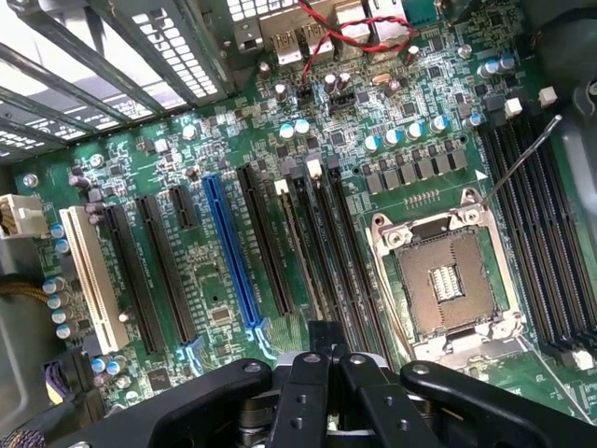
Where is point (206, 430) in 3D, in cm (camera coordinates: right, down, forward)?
(-2.3, 5.0, 9.1)

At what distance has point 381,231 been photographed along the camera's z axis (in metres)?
0.218

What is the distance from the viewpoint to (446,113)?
21.8 centimetres

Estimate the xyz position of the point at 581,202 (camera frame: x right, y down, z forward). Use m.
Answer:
(0.170, -0.016, 0.218)

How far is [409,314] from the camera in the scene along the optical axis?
219 mm

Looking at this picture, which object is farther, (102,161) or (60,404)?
(102,161)

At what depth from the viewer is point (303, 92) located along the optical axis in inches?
7.92

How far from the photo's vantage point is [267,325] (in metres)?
0.221

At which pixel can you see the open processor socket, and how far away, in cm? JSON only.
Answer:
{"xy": [448, 280], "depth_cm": 21.9}

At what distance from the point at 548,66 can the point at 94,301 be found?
295mm

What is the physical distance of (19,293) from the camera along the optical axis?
8.03 inches

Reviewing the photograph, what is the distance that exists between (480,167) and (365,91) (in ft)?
0.271

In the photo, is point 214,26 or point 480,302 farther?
point 480,302

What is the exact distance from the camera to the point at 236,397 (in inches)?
3.76

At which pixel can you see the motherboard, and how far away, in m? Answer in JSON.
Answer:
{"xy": [232, 280], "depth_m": 0.210}

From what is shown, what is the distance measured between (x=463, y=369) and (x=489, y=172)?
4.72 inches

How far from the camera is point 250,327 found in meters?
0.210

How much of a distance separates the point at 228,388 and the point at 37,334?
177 mm

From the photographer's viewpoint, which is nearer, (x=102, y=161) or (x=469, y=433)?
(x=469, y=433)
